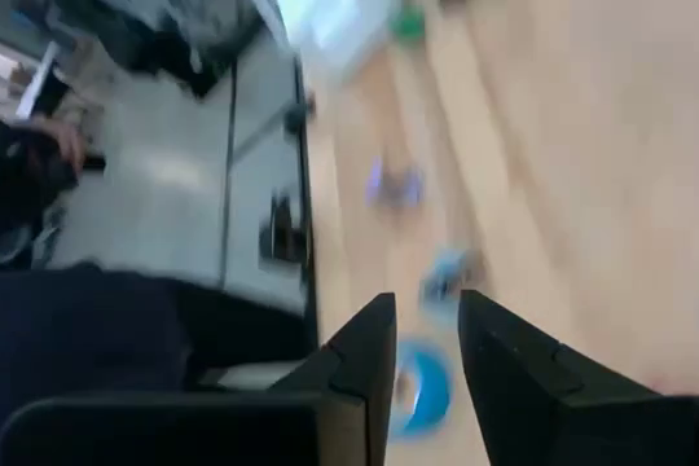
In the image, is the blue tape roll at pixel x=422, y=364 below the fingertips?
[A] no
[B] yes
[B] yes
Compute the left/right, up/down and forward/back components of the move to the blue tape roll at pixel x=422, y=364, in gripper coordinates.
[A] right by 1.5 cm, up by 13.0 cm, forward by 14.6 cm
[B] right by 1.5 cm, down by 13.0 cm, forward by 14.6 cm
[B] right by 1.5 cm, down by 13.0 cm, forward by 14.6 cm
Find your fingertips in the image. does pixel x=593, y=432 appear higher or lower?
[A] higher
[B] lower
[B] lower
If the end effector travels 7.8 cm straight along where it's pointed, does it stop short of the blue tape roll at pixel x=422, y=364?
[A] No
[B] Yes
[B] Yes
